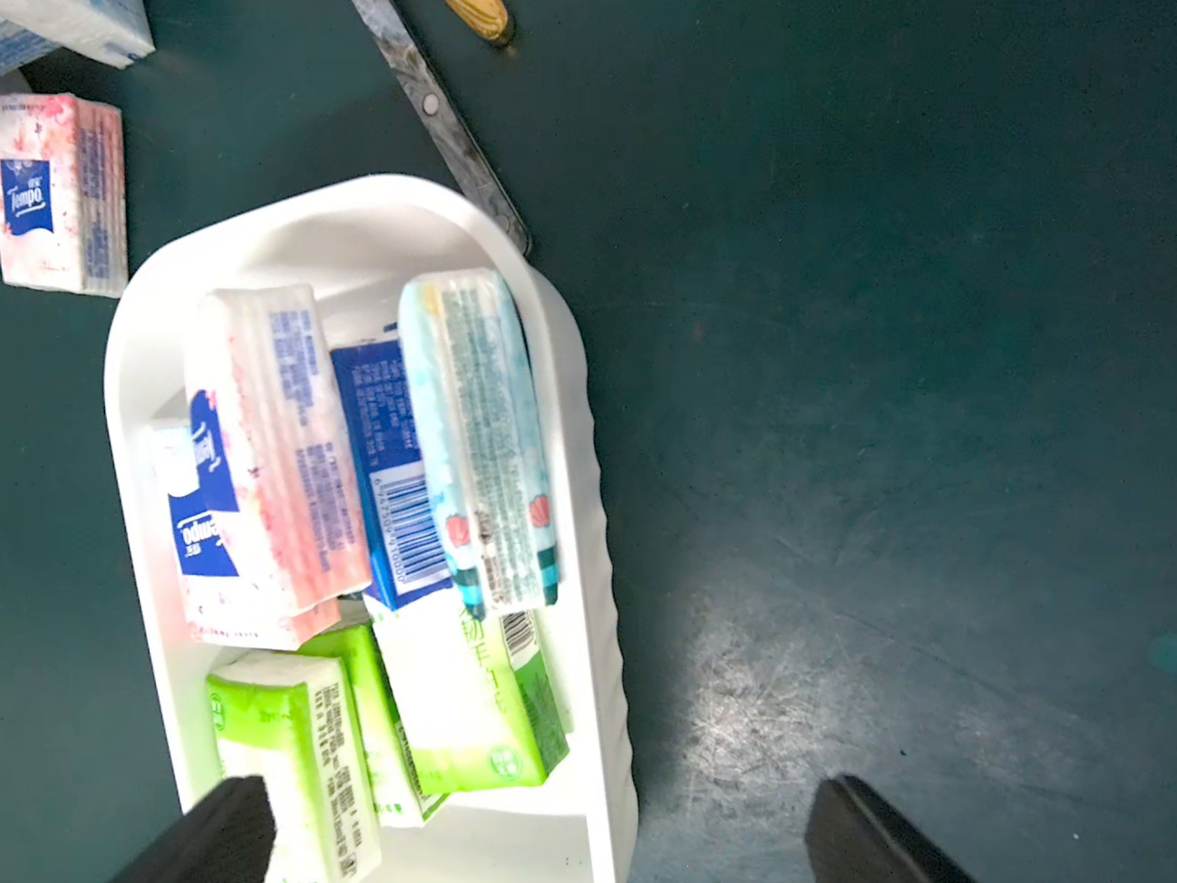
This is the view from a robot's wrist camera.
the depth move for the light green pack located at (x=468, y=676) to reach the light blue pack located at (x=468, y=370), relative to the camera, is closer
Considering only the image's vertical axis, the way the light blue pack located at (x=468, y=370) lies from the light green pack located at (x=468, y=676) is up.
